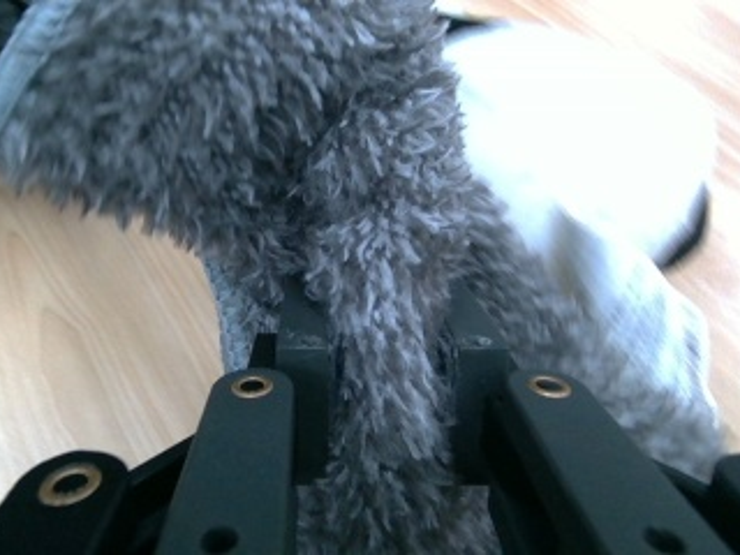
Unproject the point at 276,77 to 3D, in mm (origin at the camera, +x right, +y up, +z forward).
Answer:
(-16, 34, 83)

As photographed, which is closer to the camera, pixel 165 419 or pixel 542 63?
pixel 165 419

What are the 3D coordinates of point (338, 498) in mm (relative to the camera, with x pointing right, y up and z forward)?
(-5, -35, 79)

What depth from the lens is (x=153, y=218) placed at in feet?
0.294

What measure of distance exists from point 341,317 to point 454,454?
0.090ft

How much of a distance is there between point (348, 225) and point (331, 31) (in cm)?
3.2

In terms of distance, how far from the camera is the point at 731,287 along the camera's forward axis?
0.251 m

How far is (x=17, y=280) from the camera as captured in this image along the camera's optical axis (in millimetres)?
254

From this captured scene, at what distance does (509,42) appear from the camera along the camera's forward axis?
1.071 feet

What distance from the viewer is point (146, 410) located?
22.3 centimetres

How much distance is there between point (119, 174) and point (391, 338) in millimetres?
56

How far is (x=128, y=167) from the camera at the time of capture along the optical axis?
0.085m

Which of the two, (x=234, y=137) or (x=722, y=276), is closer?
(x=234, y=137)

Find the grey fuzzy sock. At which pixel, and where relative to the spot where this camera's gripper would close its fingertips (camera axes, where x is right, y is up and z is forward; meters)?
[304,139], offset (-0.011, 0.031, -0.025)

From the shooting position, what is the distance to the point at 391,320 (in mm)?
79

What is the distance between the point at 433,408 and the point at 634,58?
328 millimetres

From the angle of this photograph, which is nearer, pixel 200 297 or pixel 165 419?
pixel 165 419

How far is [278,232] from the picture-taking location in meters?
0.094
